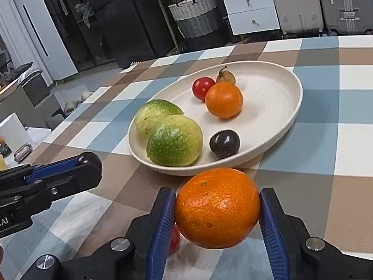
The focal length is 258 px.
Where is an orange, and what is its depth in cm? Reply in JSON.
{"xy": [218, 207], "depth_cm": 10.3}
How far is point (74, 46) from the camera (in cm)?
251.4
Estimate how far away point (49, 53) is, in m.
2.693
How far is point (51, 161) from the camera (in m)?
0.355
